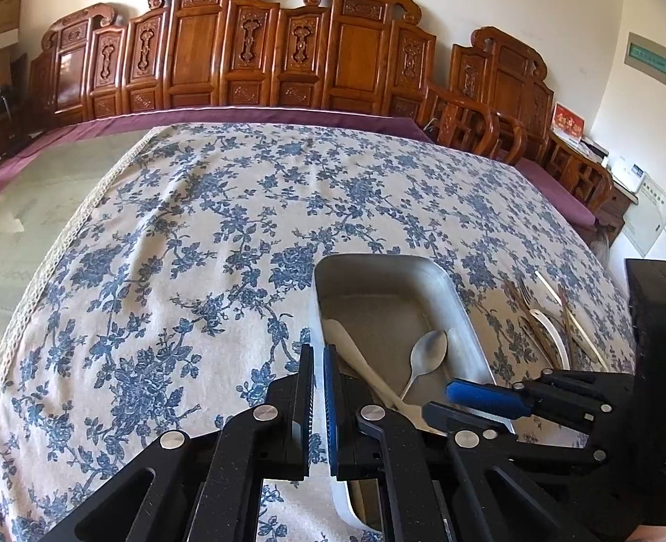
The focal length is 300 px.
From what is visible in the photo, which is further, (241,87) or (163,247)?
(241,87)

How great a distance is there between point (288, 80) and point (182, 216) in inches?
41.04

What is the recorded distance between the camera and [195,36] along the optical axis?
895 mm

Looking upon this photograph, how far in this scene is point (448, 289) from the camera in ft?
0.832

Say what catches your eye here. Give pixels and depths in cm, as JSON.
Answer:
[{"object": "blue-flowered tablecloth", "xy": [202, 259], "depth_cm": 29.6}]

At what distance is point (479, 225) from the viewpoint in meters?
0.442

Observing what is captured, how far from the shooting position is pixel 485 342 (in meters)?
0.278

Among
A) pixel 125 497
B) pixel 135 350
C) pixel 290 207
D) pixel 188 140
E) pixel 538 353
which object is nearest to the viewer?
pixel 125 497

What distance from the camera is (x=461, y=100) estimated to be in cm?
88.1

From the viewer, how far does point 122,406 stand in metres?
0.172

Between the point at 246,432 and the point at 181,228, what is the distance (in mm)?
318

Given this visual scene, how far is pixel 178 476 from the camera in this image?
0.051m

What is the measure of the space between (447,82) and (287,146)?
1139mm

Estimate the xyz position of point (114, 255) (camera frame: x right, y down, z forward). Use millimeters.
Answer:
(-248, -19, 277)

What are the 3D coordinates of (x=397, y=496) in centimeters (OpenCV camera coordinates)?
(1.4, 4.7, 4.9)

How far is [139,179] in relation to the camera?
1.291 ft

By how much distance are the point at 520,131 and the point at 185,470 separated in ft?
3.560

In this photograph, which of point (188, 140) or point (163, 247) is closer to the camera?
point (163, 247)
